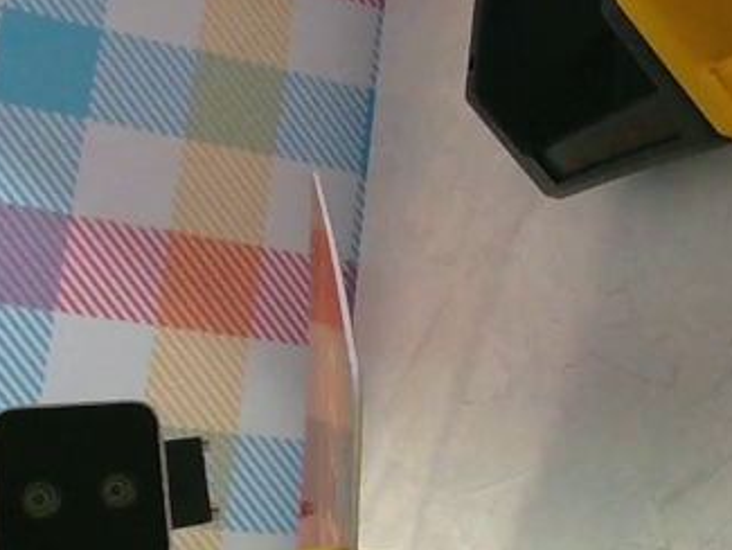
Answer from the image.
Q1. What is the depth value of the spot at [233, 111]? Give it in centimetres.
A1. About 83.6 cm.

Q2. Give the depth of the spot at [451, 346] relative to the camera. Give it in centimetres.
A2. About 58.4 cm.

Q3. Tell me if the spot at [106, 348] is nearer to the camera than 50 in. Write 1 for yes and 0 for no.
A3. 1

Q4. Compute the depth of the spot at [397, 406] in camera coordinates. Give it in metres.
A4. About 0.653 m.

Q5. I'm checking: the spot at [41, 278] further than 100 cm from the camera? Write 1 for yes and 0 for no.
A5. 0

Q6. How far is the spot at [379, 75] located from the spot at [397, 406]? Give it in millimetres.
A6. About 326 mm.

